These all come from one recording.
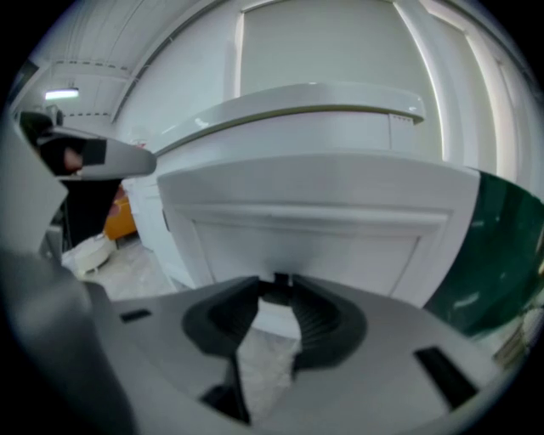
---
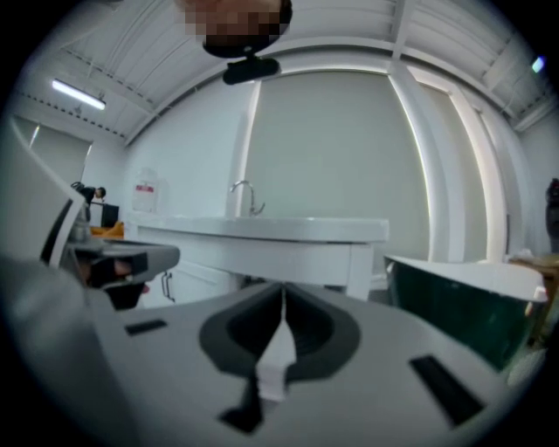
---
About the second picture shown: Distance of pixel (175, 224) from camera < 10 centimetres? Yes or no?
No.
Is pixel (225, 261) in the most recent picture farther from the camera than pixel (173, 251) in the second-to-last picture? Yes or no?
No.
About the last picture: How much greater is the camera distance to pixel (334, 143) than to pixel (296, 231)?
61.7 centimetres.
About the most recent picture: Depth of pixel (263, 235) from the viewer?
29.2 centimetres.
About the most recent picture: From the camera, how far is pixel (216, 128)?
102.1 centimetres.
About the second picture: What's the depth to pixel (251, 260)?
31.0 centimetres.
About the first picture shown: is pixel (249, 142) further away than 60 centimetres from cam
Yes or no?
No.
